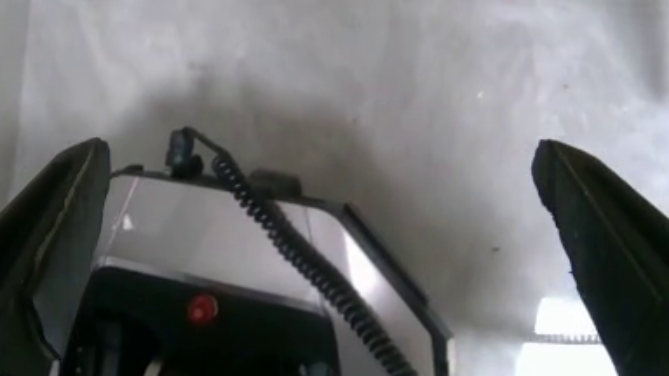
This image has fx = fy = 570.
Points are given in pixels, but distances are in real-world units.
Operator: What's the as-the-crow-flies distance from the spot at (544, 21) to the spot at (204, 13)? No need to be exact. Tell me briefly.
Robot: Close to 444 mm.
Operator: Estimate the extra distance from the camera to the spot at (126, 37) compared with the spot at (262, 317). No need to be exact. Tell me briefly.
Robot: Estimated 258 mm.
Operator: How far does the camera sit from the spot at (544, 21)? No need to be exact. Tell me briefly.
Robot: 701 mm.
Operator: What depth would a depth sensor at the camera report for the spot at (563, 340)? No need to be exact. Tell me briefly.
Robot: Depth: 724 mm.
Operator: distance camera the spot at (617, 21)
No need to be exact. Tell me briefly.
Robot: Depth: 691 mm.
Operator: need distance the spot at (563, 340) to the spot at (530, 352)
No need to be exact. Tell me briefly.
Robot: About 41 mm, straight-line.
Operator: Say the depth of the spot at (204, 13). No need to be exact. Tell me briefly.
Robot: The camera is 784 mm from the spot at (204, 13).
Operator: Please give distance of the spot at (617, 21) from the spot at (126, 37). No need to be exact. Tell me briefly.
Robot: Close to 649 mm.
